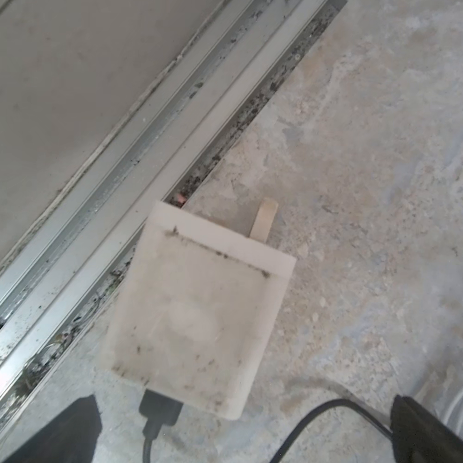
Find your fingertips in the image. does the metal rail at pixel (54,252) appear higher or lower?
Higher

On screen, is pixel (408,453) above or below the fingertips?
Below

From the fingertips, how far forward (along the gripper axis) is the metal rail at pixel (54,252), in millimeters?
90 mm

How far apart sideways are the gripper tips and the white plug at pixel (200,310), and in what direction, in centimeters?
Left: 1.4 cm

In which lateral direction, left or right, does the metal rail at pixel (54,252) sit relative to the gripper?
Left

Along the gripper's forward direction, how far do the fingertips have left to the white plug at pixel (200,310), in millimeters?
22 mm

